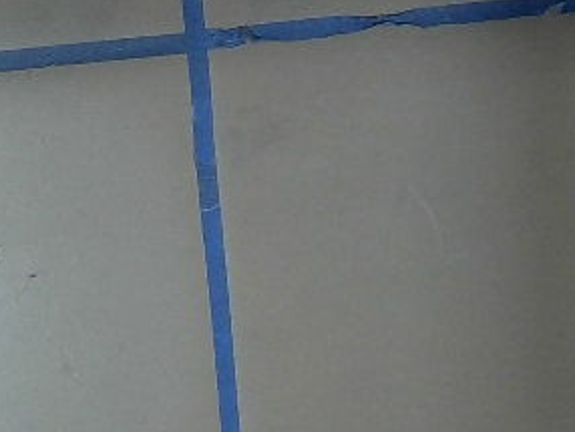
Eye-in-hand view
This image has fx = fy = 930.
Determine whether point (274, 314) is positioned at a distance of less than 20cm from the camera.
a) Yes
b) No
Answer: b) No
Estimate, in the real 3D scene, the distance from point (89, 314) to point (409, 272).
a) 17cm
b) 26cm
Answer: a) 17cm
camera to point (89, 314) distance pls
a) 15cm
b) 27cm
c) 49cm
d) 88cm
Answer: c) 49cm
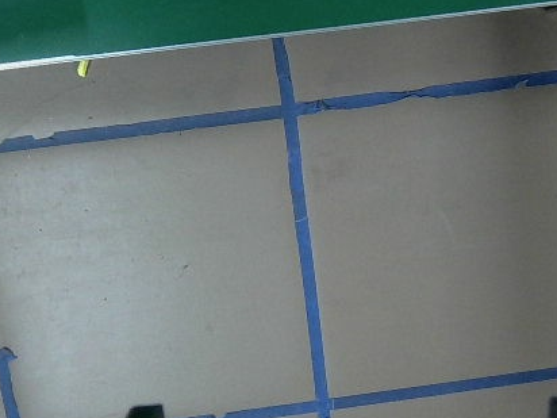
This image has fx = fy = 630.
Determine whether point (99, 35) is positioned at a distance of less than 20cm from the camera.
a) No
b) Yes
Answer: a) No
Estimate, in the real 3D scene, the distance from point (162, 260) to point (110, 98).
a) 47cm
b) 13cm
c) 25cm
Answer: b) 13cm
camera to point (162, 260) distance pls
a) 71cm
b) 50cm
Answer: b) 50cm
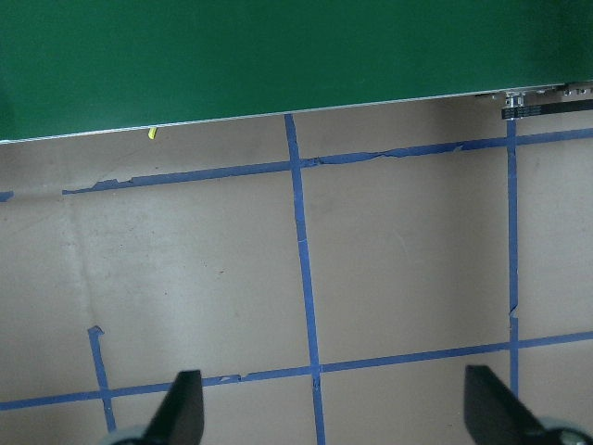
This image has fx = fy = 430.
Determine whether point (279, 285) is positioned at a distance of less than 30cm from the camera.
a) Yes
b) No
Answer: b) No
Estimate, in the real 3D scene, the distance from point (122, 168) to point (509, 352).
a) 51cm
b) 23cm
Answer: a) 51cm
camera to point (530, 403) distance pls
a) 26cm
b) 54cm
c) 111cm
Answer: b) 54cm
